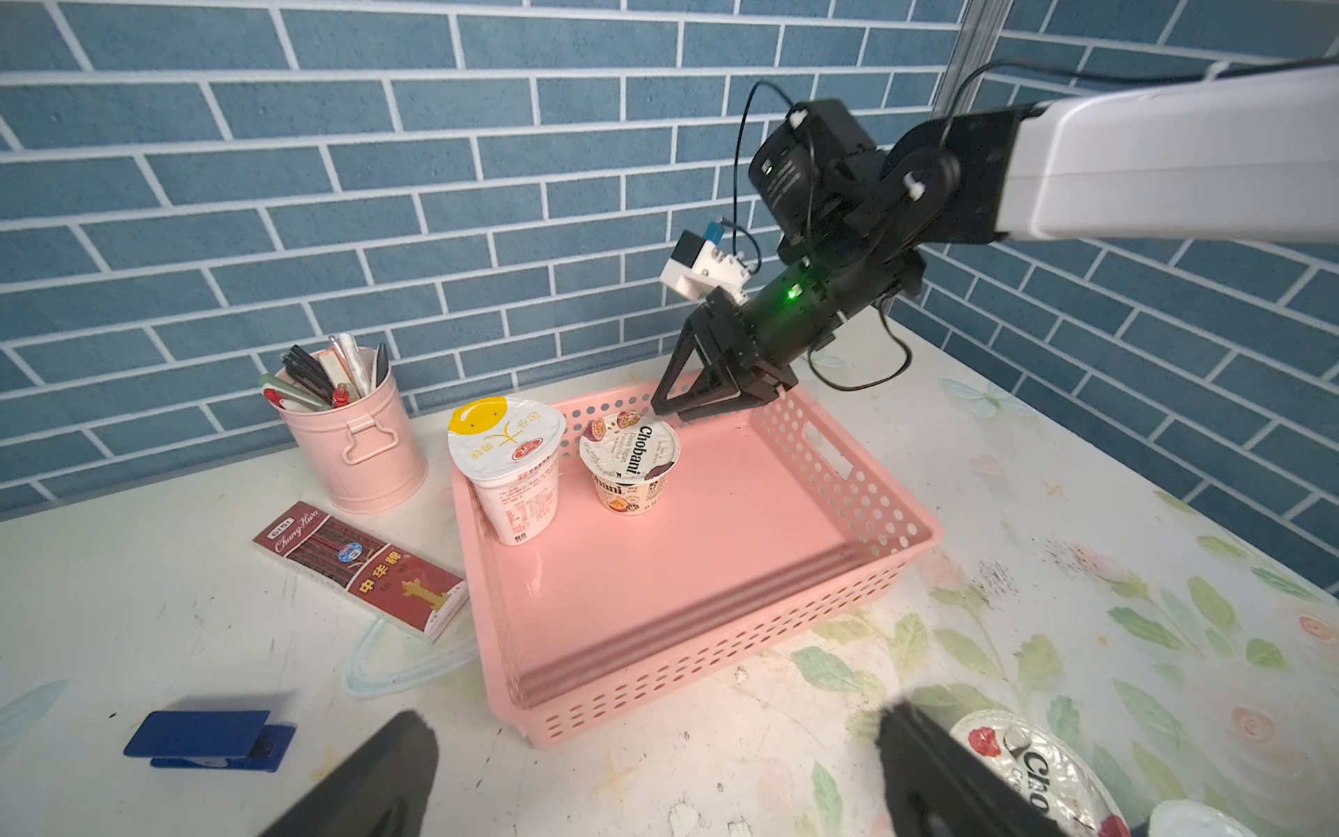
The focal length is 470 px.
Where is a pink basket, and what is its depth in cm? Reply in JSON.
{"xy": [616, 608], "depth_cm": 38.5}
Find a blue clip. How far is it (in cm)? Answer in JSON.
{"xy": [178, 739], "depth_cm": 28.8}
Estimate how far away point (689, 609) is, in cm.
38.8
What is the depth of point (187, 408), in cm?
47.1
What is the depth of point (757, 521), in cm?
45.0
